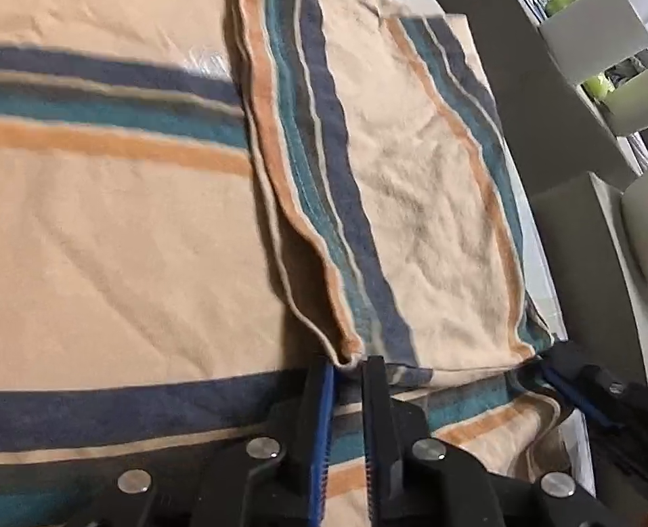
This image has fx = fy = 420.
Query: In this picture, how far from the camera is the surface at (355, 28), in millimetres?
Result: 213
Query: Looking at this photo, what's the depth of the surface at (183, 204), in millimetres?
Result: 126
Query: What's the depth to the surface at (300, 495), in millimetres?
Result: 71
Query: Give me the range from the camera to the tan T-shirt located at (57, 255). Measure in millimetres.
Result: 98
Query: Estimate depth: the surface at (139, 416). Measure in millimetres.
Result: 99
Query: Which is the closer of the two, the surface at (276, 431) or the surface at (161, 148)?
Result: surface at (276, 431)
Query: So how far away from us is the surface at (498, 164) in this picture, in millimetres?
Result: 240
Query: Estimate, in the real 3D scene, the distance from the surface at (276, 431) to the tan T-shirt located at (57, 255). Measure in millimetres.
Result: 75
